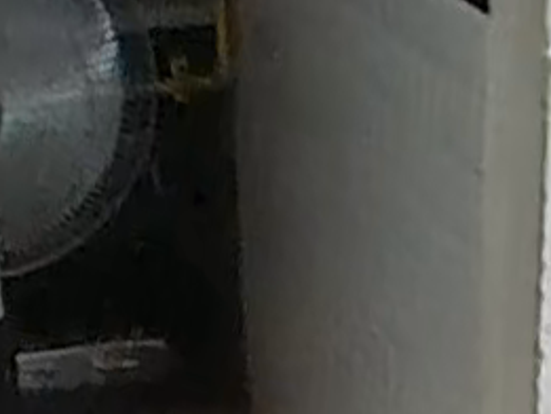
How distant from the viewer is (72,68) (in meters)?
1.533

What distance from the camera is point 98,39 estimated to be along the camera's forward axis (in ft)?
4.875

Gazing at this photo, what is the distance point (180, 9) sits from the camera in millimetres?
2107

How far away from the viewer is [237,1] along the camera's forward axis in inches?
79.52

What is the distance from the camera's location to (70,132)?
1.628 m

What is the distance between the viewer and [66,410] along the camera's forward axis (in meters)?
2.424
